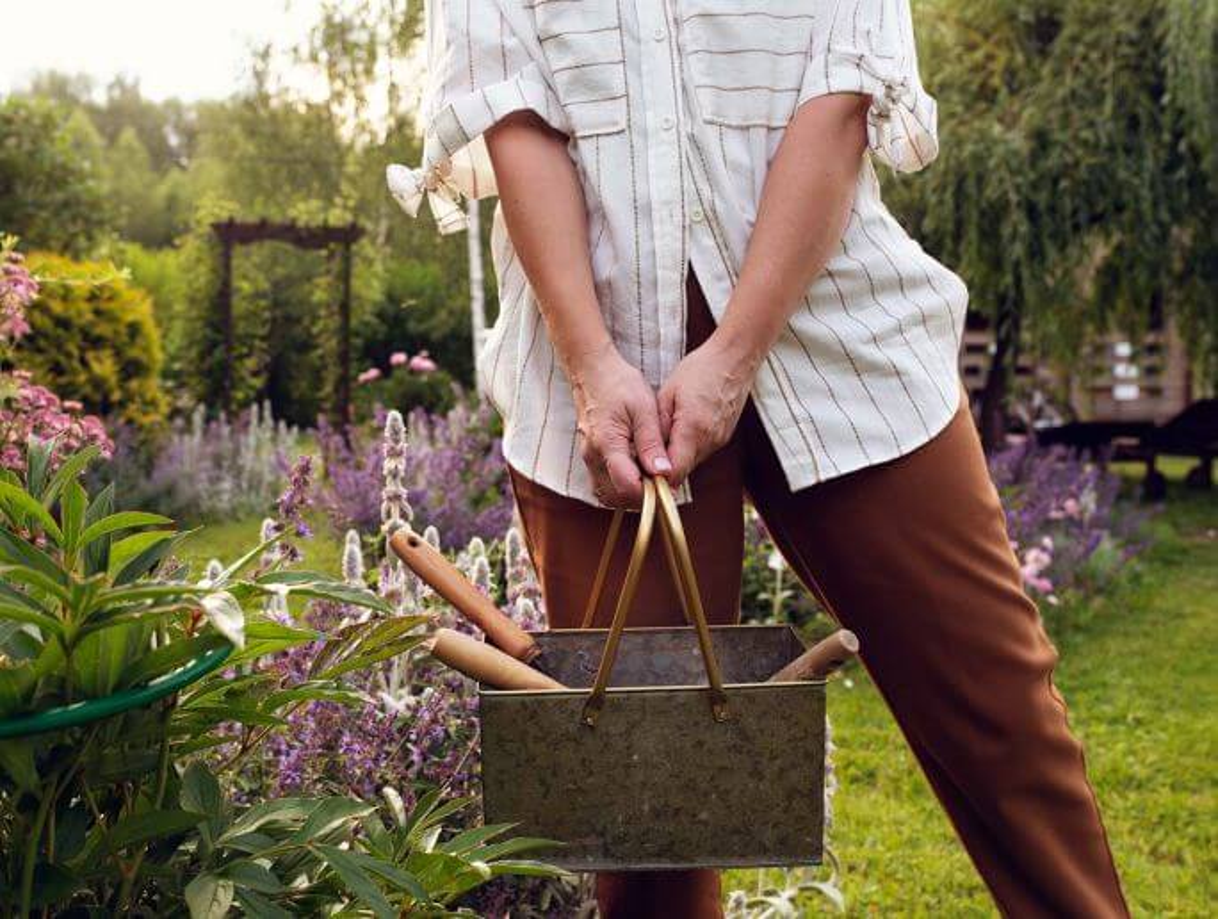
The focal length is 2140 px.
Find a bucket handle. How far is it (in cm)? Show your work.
Pixel: (631, 583)
Edge pixels: (593, 725), (652, 478)
Span in pixels = sqrt((652 - 593)**2 + (725 - 478)**2) = 254 px
Actual span ~ 20.9 cm
Distance = focal length * actual span / span in pixels = 2140 * 20.9 / 254 = 176.1 cm
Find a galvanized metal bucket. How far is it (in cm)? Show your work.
Pixel: (661, 736)
Edge pixels: (483, 718), (821, 750)
Span in pixels = sqrt((821 - 483)**2 + (750 - 718)**2) = 340 px
Actual span ~ 28.0 cm
Distance = focal length * actual span / span in pixels = 2140 * 28.0 / 340 = 176.2 cm
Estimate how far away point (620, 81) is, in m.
2.12
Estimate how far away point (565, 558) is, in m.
2.17
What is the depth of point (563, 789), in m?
1.77
